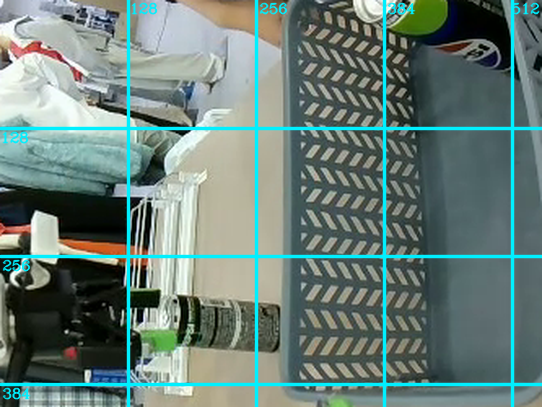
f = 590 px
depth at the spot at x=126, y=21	548.5 centimeters.
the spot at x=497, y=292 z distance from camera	39.5 centimeters.
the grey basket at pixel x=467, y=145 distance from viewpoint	44.9 centimeters.
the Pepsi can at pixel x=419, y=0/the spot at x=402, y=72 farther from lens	The spot at x=402, y=72.
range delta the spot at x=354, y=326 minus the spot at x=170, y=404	-64.5 centimeters.
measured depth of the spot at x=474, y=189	43.5 centimeters.
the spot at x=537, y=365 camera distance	34.5 centimeters.
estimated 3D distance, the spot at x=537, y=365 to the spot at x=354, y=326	13.3 centimeters.
